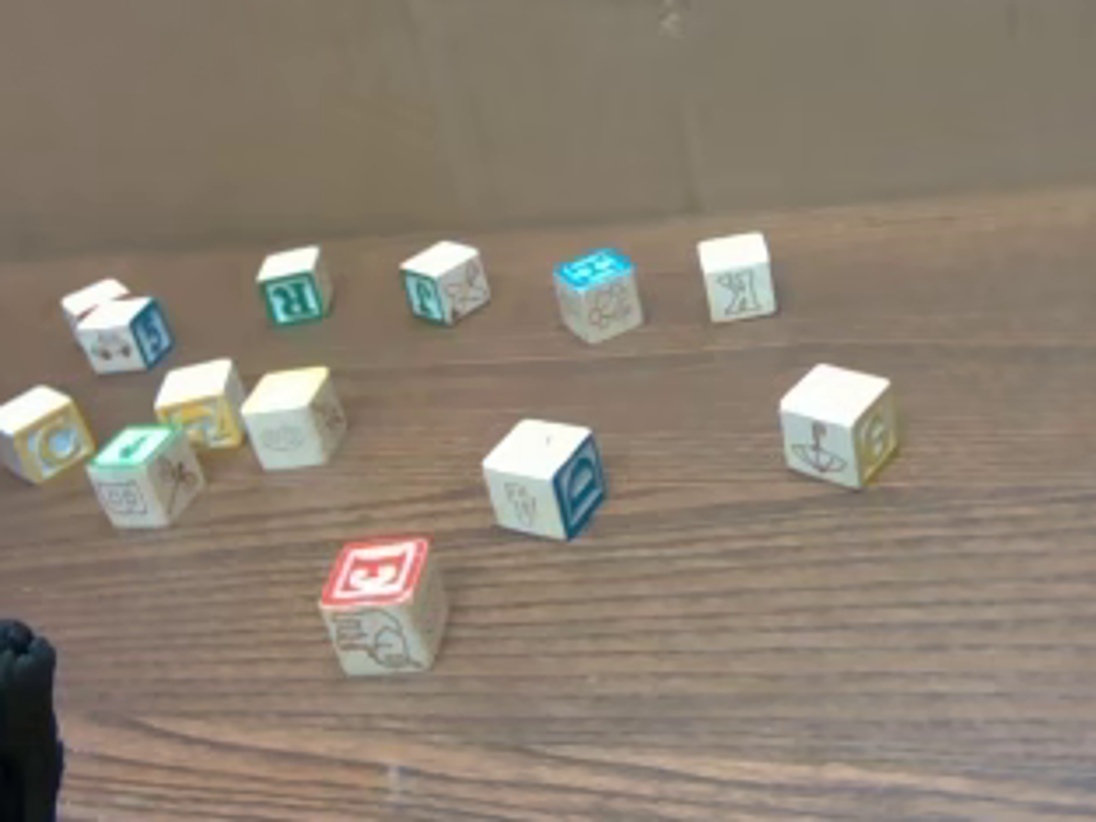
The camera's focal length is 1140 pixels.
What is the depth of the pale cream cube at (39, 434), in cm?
52.2
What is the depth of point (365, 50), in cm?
66.5
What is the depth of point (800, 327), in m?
0.51
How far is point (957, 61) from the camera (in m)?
0.58
